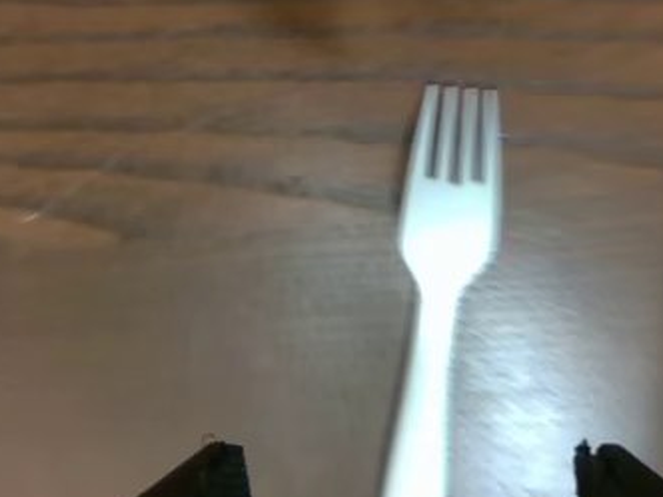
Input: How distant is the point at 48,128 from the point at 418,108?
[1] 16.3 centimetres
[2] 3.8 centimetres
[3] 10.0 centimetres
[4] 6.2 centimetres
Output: [3] 10.0 centimetres
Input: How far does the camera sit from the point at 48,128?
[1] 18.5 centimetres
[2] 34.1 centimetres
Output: [1] 18.5 centimetres
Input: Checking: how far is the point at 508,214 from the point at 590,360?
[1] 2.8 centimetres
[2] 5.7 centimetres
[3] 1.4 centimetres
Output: [2] 5.7 centimetres
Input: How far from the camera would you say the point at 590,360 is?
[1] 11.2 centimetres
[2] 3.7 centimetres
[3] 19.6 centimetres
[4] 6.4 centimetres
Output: [3] 19.6 centimetres
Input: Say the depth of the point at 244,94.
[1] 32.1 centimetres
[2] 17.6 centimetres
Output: [2] 17.6 centimetres
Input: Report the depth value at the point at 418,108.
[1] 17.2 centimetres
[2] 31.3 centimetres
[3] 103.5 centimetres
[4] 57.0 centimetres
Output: [1] 17.2 centimetres
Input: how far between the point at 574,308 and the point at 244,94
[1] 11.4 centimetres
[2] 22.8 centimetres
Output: [1] 11.4 centimetres
